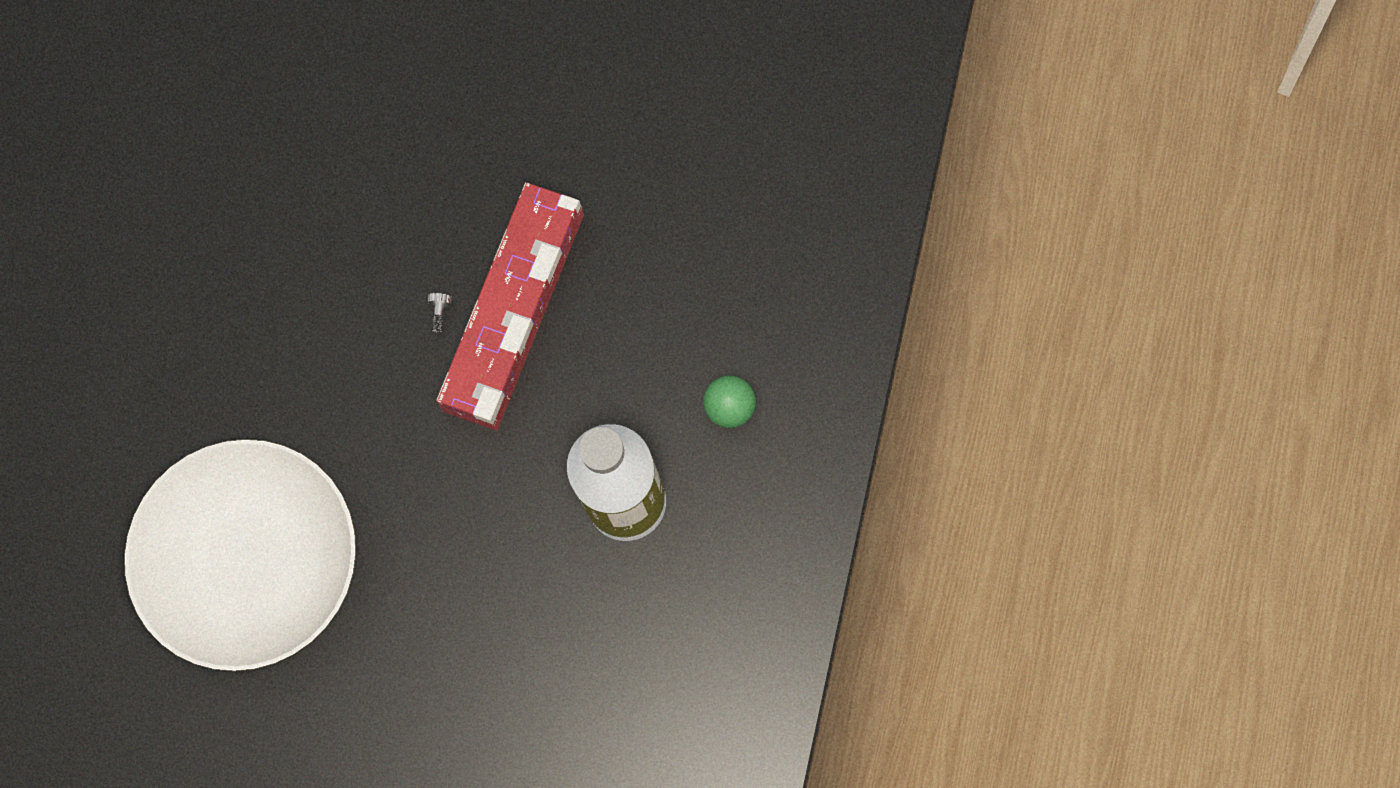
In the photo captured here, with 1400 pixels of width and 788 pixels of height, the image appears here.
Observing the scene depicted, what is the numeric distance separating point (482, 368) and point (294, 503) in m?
0.178

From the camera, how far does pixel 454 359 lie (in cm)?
180.5

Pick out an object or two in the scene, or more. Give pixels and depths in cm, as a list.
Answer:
- box (510, 306): 181.2 cm
- ball (729, 401): 178.0 cm

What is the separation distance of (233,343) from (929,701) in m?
0.957

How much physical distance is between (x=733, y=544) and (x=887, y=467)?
792 millimetres

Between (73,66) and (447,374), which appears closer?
(447,374)

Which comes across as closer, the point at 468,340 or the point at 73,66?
the point at 468,340

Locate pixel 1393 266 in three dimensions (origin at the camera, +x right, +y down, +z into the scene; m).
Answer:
(0.754, -0.139, 2.583)

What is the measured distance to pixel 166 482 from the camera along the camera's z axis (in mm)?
1790

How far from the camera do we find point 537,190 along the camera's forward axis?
6.013ft

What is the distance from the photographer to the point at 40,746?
179.1cm

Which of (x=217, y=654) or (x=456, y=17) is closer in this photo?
(x=217, y=654)

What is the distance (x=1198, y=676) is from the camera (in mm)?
2491

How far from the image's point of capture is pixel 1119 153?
263.4cm

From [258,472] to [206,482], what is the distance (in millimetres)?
40

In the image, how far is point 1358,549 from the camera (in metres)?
2.512

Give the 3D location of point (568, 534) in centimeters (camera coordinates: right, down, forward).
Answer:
(-10.0, 10.7, 180.4)

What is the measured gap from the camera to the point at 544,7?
1909mm
